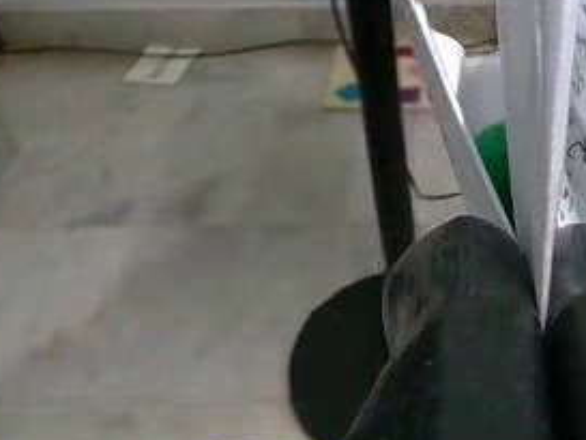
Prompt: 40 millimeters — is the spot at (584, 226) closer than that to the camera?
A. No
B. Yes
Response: A

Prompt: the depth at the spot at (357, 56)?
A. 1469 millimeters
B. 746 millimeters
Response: B

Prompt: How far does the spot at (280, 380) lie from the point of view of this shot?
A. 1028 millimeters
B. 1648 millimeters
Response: A

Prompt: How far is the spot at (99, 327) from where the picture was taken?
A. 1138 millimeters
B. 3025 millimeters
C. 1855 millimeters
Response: A

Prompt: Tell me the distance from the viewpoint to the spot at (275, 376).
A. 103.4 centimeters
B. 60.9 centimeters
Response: A

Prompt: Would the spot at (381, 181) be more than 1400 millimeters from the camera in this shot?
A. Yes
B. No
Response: B

